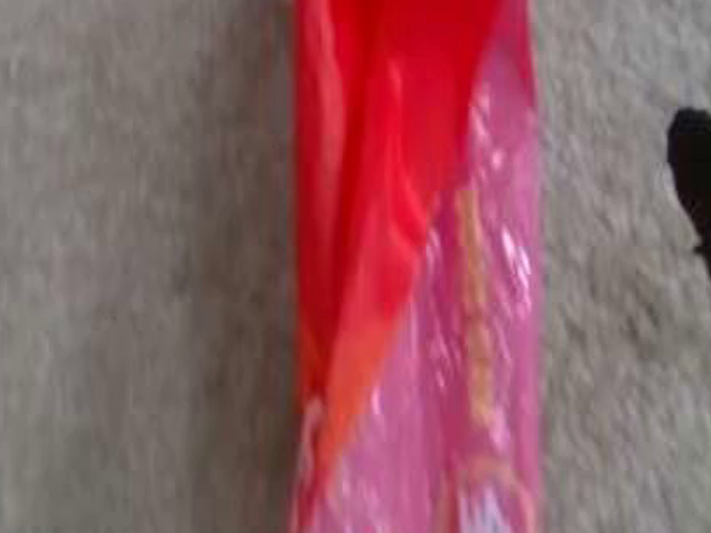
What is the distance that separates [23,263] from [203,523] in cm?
5.1

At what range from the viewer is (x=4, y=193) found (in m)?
0.161

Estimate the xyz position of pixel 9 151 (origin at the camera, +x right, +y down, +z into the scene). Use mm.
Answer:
(-69, -17, 162)

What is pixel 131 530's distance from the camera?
0.533 feet

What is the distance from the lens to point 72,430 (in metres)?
0.161

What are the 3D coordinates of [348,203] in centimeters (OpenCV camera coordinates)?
(-0.1, -0.8, 14.6)

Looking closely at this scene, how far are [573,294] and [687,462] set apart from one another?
0.117ft

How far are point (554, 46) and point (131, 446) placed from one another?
11.4 centimetres

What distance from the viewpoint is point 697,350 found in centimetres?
19.8

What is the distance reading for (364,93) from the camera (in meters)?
0.148

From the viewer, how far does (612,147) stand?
19.7 cm

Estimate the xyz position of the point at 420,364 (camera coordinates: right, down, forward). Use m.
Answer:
(0.011, 0.012, 0.147)

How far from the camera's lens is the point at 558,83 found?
195mm

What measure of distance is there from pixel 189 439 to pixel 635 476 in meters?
0.094

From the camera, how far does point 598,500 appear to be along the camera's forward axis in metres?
0.188

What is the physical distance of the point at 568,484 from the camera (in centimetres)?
18.7

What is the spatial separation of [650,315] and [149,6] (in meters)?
0.120

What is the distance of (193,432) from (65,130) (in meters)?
0.052
